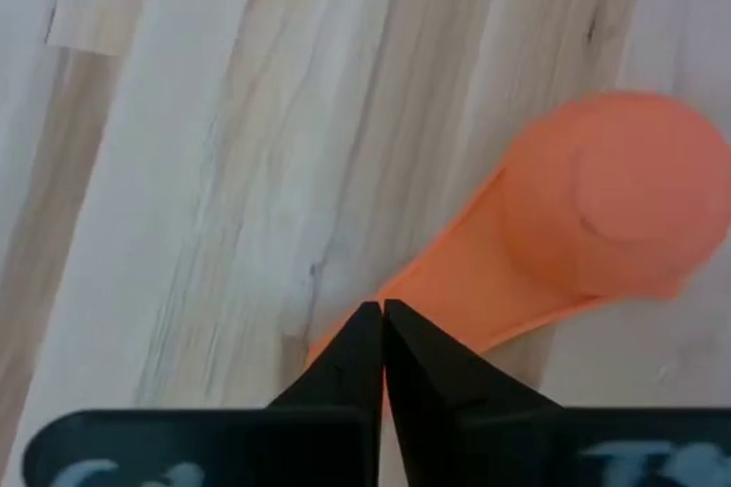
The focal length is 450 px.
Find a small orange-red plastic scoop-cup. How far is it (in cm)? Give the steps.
Pixel: (597, 219)
Edge pixels: (498, 170), (637, 295)
Size in pixels = sqrt((637 - 498)^2 + (295 - 170)^2) = 187 px
Real size: about 5.3 cm
Distance from the camera = focal length * real size / size in pixels = 450 * 5.3 / 187 = 12.8 cm
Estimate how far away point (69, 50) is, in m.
0.180
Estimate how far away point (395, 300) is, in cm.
10.5
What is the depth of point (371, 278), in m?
0.150
